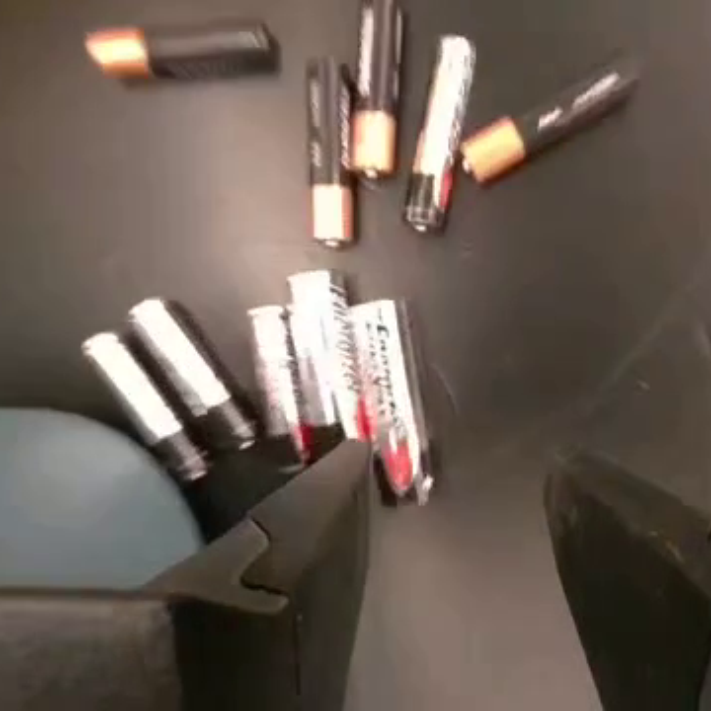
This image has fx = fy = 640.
A speaker who always confuses left and right asks for 'the right one' of the black-and-copper Duracell battery near x=508, y=139 and the small dark battery near x=224, y=425 in this picture. Which do they actually want, the black-and-copper Duracell battery near x=508, y=139 or the small dark battery near x=224, y=425? the small dark battery
Reading the photo as a north-up map, which of the small dark battery near x=224, y=425 or the silvery battery near x=382, y=318 would you reach first when walking in from its southern edge? the small dark battery
In a swap of the black-and-copper Duracell battery near x=508, y=139 and the small dark battery near x=224, y=425, is the black-and-copper Duracell battery near x=508, y=139's trip across the image toward the left or right? left
Treating the picture as a map oriented with south at the top, which is further south: the black-and-copper Duracell battery near x=508, y=139 or the silvery battery near x=382, y=318? the black-and-copper Duracell battery
